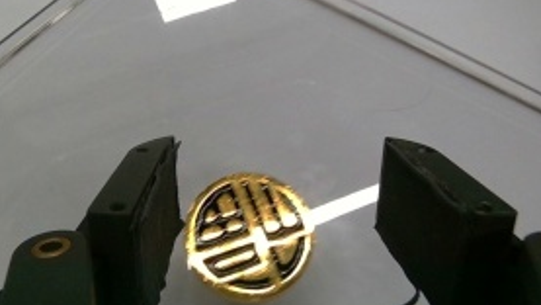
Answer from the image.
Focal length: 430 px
5 cm: is the round gold-and-black emblem knob wider than that? Write 1 for yes and 0 for no.
0
How far off is the round gold-and-black emblem knob from whoever took this picture?
~11 cm
